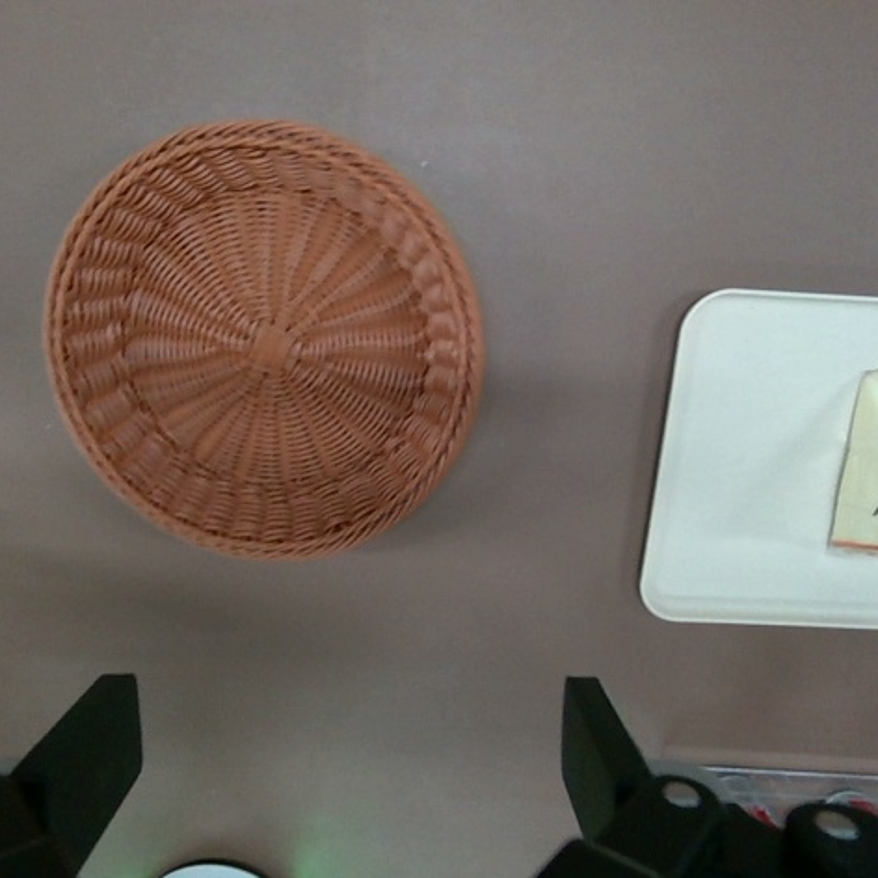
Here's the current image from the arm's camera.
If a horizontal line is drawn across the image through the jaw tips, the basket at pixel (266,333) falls above it.
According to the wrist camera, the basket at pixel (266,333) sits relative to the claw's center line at 8 centimetres up.
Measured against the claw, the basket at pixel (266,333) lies left.
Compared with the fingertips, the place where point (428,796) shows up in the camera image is lower.
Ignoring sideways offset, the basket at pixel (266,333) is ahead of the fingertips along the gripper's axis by 37 centimetres.
